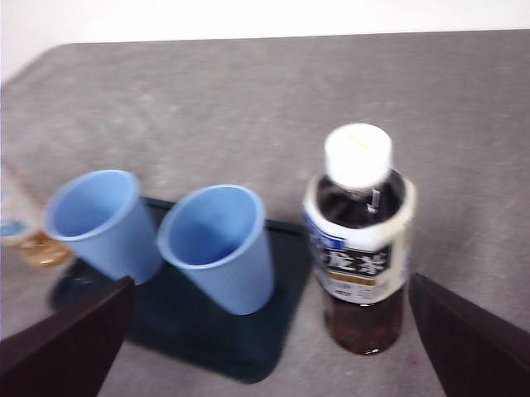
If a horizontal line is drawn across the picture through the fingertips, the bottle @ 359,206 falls above it.
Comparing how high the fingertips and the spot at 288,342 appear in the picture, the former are higher.
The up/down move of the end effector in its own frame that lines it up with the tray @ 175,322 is 6.6 in down.
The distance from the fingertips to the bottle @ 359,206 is 3.4 in.
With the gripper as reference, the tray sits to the left.
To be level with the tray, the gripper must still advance 7.3 in.
